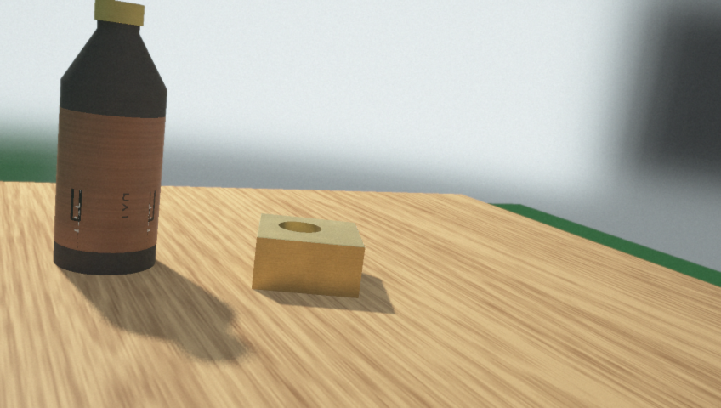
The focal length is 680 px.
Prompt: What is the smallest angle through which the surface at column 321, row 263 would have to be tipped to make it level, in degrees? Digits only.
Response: 90

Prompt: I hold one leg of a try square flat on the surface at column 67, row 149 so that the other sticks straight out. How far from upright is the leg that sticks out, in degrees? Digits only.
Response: 90

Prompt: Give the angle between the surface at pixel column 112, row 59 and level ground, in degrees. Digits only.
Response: 60

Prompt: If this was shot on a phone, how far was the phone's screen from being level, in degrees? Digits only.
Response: 79

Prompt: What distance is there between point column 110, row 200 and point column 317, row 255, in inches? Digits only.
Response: 5.3

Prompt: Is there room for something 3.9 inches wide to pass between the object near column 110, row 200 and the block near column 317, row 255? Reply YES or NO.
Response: NO

